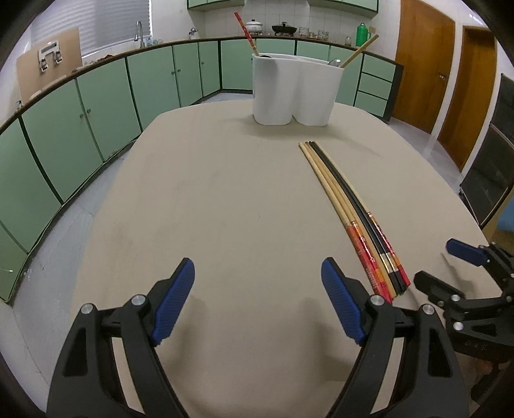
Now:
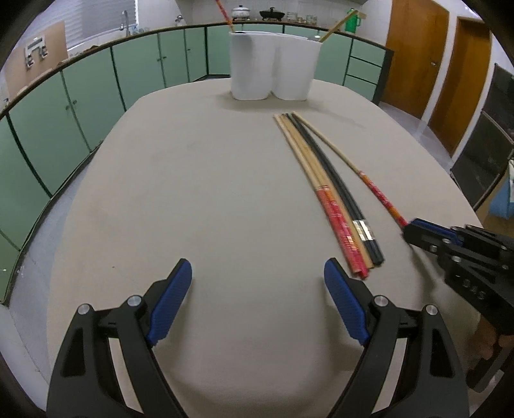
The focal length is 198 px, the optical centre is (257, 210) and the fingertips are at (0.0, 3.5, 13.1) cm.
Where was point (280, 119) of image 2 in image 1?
[306, 148]
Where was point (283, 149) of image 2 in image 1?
[310, 181]
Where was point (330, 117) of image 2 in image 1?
[351, 145]
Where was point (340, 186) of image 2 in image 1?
[367, 220]
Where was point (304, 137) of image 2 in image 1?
[330, 169]
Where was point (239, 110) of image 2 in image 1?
[263, 136]
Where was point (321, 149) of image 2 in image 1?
[347, 183]
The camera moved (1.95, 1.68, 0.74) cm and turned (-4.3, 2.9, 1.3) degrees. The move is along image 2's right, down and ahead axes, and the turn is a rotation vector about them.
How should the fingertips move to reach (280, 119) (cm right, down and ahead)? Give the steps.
Same point in image 1: (306, 148)
Lens distortion: small
Without the rotation = (306, 148) rotated by (4.3, -2.9, -1.3) degrees = (295, 131)
Parallax in x = 295 - 280 = 15 px
Pixels from centre = 295 - 257 = 38 px
Depth = (focal length · move right - pixels from centre · move ahead) / parallax = (198 · 1.95 - 38 · 0.74) / 15 = (386.1 - 28.12) / 15 = 357.98 / 15 = 23.9 cm
Right of the camera ≈ 3.0 cm
Down from the camera ≈ -12.0 cm
From the fingertips = (right, down, depth) - fingertips = (3.0, -12.0, 23.9) - (0.0, 3.5, 13.1) = (3.0, -15.5, 10.8) cm
Would the fingertips close on that exact spot? no
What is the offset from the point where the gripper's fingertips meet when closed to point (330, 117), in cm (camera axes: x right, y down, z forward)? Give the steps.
Same point in image 1: (351, 145)
Lens distortion: too large to triangulate
Depth ≈ 26.8 cm
Right of the camera ≈ 11.3 cm
Down from the camera ≈ -14.5 cm
From the fingertips = (right, down, depth) - fingertips = (11.3, -14.5, 26.8) - (0.0, 3.5, 13.1) = (11.3, -18.0, 13.7) cm
Would the fingertips close on that exact spot? no
